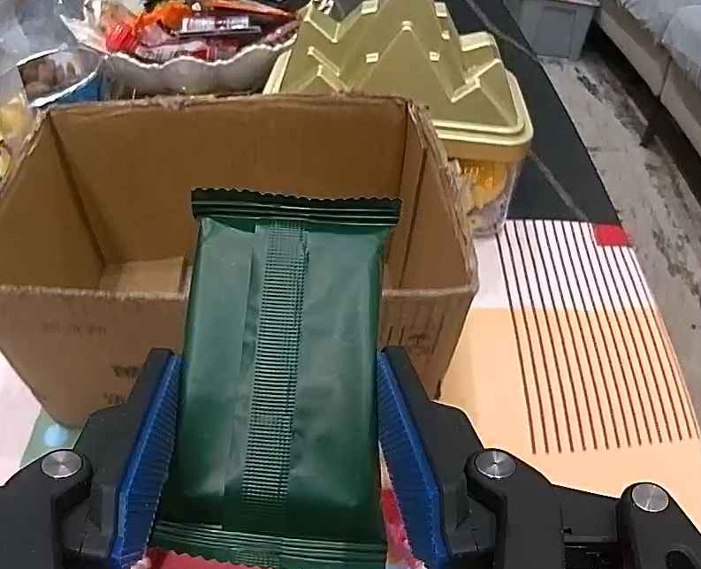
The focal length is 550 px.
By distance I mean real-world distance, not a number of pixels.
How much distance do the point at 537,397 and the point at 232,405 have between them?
0.292m

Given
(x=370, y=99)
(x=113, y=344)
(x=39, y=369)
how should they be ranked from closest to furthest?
(x=113, y=344), (x=39, y=369), (x=370, y=99)

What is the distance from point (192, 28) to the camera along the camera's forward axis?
1.485 feet

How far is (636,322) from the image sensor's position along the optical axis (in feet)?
1.299

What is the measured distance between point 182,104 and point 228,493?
25.3cm

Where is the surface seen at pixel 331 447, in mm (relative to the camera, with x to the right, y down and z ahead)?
(-3, 34, 110)

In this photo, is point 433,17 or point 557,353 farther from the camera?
point 557,353

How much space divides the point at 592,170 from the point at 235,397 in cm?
51.3

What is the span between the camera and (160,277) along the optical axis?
38.5 centimetres

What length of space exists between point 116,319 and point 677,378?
0.384 m

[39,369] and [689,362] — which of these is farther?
[689,362]

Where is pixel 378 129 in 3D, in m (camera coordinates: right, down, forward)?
(0.018, -0.093, 0.319)

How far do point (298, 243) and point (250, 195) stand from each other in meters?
0.017

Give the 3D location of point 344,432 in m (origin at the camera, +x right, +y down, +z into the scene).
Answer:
(-0.001, 0.031, 0.111)

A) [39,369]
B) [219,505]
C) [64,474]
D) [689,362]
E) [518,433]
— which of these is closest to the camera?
[64,474]

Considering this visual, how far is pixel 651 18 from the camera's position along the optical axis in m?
1.068

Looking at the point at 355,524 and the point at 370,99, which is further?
the point at 370,99

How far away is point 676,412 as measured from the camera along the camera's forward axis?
343mm

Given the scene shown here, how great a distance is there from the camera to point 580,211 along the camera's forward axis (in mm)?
479

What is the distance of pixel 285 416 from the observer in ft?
0.365

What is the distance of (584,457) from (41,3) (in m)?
0.688

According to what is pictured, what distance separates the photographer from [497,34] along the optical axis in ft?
2.408

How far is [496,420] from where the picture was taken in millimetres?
342
